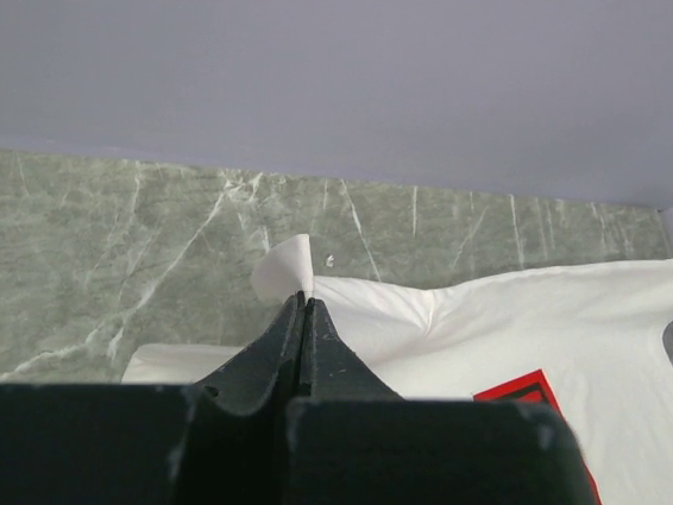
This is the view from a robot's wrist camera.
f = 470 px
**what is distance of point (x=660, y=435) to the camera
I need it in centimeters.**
51.5 centimeters

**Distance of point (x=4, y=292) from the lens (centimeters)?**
29.8 centimeters

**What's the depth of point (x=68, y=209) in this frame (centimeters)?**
33.9 centimeters

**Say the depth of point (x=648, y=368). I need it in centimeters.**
55.8 centimeters

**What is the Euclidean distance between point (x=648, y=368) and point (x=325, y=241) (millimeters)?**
431 millimeters

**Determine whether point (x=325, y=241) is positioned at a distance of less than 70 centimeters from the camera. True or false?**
true

